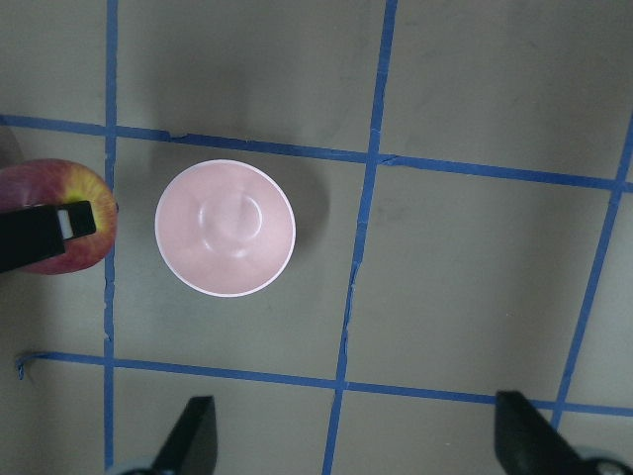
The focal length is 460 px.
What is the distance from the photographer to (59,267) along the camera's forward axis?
30.6 cm

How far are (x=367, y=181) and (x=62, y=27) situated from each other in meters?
0.30

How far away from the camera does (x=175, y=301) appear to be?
462mm

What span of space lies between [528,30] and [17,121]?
46.4 cm

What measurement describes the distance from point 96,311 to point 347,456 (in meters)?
0.31

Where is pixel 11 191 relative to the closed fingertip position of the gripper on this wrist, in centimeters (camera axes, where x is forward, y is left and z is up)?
(11.9, 20.0, 8.7)

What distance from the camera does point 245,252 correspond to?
0.44 metres

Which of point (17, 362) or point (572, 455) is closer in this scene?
point (572, 455)

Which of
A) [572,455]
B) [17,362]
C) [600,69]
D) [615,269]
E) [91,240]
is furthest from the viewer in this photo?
[17,362]

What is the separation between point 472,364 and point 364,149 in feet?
0.81

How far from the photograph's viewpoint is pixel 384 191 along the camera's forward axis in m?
0.43

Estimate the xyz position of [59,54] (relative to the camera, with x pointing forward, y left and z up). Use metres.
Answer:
(0.404, 0.228, 0.163)

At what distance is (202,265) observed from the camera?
418 mm

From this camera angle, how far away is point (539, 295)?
457 mm

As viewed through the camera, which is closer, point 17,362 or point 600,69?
point 600,69

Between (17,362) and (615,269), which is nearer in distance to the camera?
(615,269)

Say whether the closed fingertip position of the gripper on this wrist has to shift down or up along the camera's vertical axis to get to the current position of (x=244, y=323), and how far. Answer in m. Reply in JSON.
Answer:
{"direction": "down", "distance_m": 0.028}

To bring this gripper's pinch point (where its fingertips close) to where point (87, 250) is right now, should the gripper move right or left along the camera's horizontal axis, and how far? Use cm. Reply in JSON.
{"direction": "left", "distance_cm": 17.0}

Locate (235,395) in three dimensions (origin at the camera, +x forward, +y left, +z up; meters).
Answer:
(0.487, 0.087, -0.166)

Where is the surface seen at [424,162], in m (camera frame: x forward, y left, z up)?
(0.426, -0.099, 0.071)

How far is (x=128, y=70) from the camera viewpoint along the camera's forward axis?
1.337ft

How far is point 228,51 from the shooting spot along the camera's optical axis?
1.324 ft

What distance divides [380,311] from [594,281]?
0.700ft

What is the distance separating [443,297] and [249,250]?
19.7cm

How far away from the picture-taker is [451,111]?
0.41 metres

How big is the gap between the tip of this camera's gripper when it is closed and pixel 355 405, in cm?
35.0

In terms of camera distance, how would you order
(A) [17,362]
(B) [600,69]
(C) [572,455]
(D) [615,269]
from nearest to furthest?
(C) [572,455] < (B) [600,69] < (D) [615,269] < (A) [17,362]
